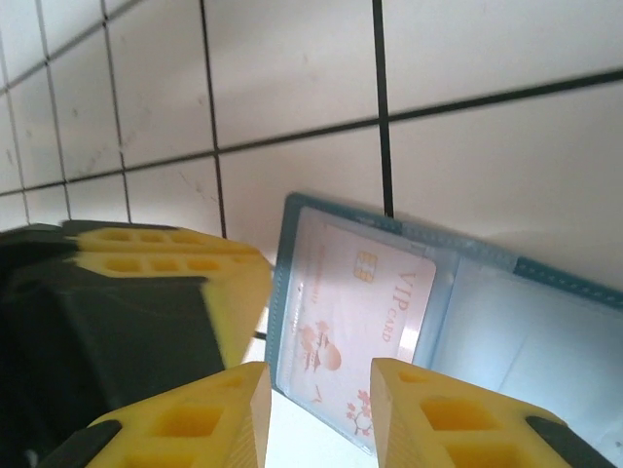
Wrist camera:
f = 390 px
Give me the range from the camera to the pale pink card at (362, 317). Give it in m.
0.16 m.
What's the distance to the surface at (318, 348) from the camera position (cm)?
18 cm.
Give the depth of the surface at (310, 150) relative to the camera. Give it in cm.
17 cm.
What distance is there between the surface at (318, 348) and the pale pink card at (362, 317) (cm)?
3 cm.
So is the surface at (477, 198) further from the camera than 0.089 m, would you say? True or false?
True.
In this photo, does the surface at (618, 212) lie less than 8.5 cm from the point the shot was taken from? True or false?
False.
